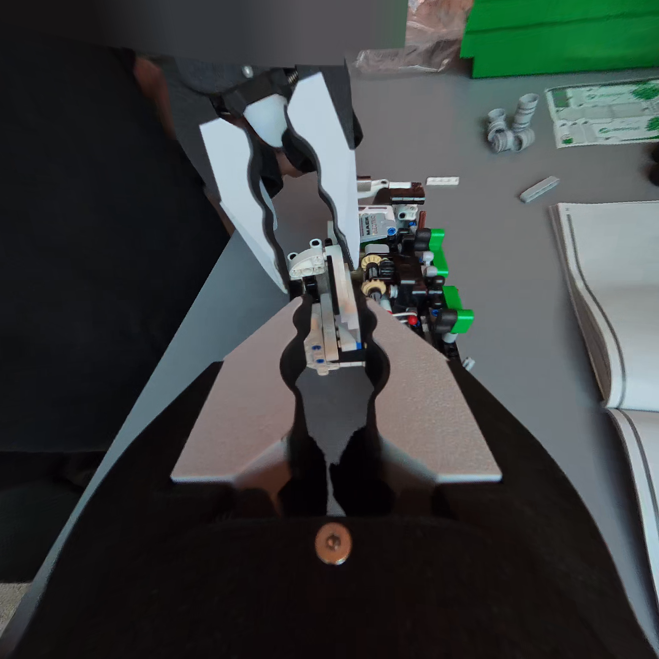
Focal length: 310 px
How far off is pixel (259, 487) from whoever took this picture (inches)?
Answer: 2.4 in.
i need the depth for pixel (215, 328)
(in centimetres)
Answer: 28.8 cm.
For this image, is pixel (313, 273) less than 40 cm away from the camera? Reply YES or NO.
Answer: YES.
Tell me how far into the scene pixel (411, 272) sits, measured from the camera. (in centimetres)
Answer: 17.1 cm.
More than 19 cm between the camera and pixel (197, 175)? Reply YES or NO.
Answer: YES.
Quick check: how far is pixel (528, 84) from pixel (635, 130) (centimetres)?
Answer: 14.3 cm.
